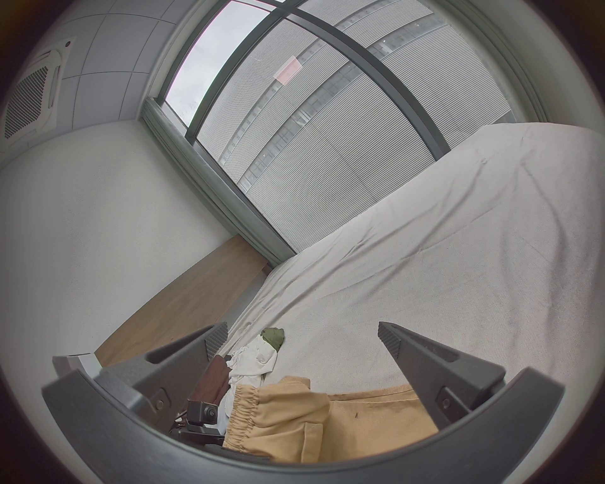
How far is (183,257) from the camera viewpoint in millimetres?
1041

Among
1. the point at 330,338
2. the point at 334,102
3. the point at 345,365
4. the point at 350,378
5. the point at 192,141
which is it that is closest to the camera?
the point at 350,378

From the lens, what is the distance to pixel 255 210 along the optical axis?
4.605 feet

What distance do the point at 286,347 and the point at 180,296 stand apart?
82.8 cm

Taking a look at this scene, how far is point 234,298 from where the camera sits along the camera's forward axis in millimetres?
1100

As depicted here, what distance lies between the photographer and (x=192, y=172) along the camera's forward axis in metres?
1.244

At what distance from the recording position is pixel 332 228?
1.262m

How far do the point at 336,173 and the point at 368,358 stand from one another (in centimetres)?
109.8

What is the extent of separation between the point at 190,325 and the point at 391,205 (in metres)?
1.314

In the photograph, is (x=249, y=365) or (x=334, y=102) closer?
(x=249, y=365)

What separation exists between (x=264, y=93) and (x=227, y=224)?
1.150m

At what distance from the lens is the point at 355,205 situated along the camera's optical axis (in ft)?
3.714

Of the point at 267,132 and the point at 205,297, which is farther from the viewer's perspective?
the point at 267,132

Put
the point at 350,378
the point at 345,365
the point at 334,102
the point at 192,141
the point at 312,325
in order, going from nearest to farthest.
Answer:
the point at 350,378, the point at 345,365, the point at 312,325, the point at 334,102, the point at 192,141

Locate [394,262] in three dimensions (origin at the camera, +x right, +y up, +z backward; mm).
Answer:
(256, -54, -410)

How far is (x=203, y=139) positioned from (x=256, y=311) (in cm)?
163.1

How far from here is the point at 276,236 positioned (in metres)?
1.380

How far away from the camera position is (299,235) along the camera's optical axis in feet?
4.584

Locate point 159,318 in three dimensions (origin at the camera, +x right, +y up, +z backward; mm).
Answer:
(-822, -438, -700)

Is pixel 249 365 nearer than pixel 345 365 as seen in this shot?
No

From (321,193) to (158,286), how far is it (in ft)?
4.274

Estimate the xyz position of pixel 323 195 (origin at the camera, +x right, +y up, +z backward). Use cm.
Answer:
(15.9, 35.1, -118.4)

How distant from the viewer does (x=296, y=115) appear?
0.988 metres
